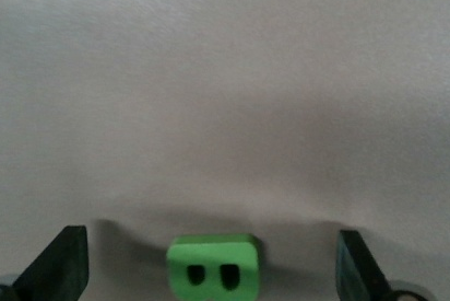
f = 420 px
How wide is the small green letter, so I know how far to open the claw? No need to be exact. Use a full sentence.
Side to side, the width of the small green letter is about 31 millimeters.
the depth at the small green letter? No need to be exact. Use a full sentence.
The small green letter lies at roughly 146 millimeters from the camera.
